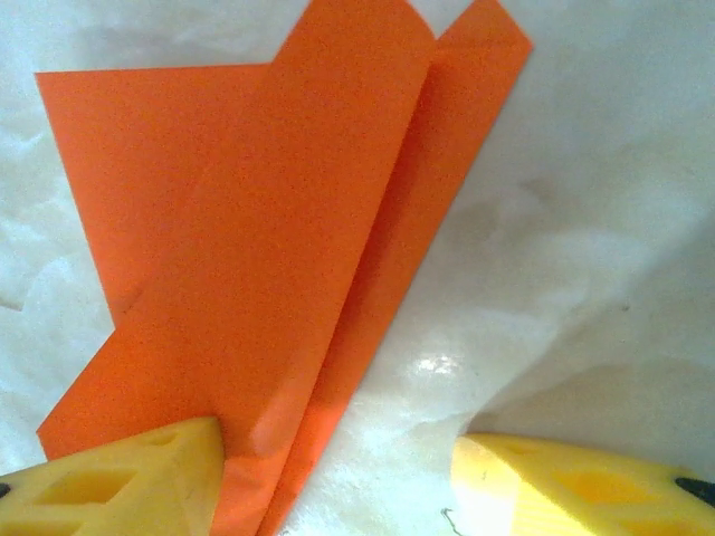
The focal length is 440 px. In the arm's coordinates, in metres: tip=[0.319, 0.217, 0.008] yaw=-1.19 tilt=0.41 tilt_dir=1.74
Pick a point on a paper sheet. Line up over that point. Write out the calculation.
Paper sheet: pixel (579, 220)
Spot straight below the gripper: (365, 430)
Error right in the picture ≈ 0.034 m
Error up in the picture ≈ 0.051 m
Picture right, in the arm's axes = (cos(yaw), sin(yaw)) = (cos(-1.19), sin(-1.19)) = (0.372, -0.928)
Picture up, in the arm's axes = (-sin(yaw), cos(yaw)) = (0.928, 0.372)
Move = error right × picture right + error up × picture up = 0.034 × (0.372, -0.928) + 0.051 × (0.928, 0.372) = (0.060, -0.013) m
New position = tip + move = (0.319, 0.217) + (0.060, -0.013) = (0.379, 0.204) m
Length of the move = √(0.060² + (-0.013)²) = 0.061 m
Lined up before the move (within 0.02 m)? 0.061 ≥ 0.02, so no
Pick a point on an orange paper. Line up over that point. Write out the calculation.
Orange paper: pixel (227, 332)
Spot straight below the gripper: (365, 430)
Error right in the picture ≈ -0.026 m
Error up in the picture ≈ 0.023 m
Picture right, in the arm's axes = (cos(yaw), sin(yaw)) = (cos(-1.19), sin(-1.19)) = (0.372, -0.928)
Picture up, in the arm's axes = (-sin(yaw), cos(yaw)) = (0.928, 0.372)
Move = error right × picture right + error up × picture up = -0.026 × (0.372, -0.928) + 0.023 × (0.928, 0.372) = (0.012, 0.033) m
New position = tip + move = (0.319, 0.217) + (0.012, 0.033) = (0.331, 0.250) m
Length of the move = √(0.012² + 0.033²) = 0.035 m
Lined up before the move (within 0.02 m)? 0.035 ≥ 0.02, so no
